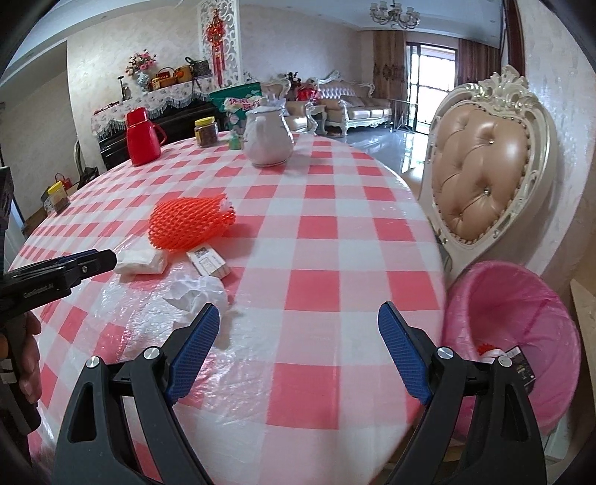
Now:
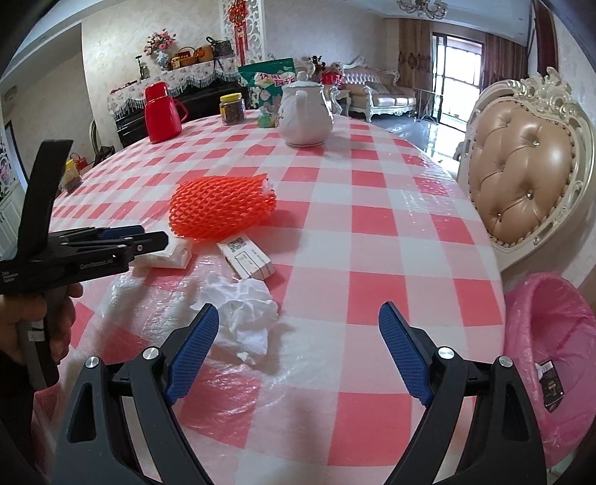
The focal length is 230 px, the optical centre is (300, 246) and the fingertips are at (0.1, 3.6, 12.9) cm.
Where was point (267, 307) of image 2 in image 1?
[219, 296]
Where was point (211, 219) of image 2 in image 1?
[181, 233]
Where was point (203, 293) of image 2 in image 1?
[171, 286]
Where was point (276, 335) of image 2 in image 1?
[228, 319]
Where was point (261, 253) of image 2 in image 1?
[219, 257]
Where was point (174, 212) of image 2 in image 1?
[152, 228]
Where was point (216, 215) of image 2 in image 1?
[184, 229]
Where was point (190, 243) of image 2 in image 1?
[166, 253]
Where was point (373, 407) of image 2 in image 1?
[304, 376]
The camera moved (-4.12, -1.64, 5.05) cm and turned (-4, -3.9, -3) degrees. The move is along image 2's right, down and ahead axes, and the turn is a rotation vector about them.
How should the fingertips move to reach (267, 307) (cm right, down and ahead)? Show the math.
In image 1: (219, 296)
Lens distortion: too large to triangulate
Depth ≈ 16.8 cm
Right of the camera ≈ -2.5 cm
Down from the camera ≈ 4.6 cm
Offset = (right, down, depth) - fingertips = (-2.5, 4.6, 16.8) - (0.1, 3.6, 12.9) = (-2.6, 1.0, 3.9) cm
Is that point where the fingertips would close? no
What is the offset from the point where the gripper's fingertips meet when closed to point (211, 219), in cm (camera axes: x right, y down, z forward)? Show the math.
In image 1: (181, 233)
Lens distortion: too large to triangulate
Depth ≈ 22.7 cm
Right of the camera ≈ -9.3 cm
Down from the camera ≈ -2.8 cm
Offset = (right, down, depth) - fingertips = (-9.3, -2.8, 22.7) - (0.1, 3.6, 12.9) = (-9.4, -6.4, 9.8) cm
Is that point where the fingertips would close? no
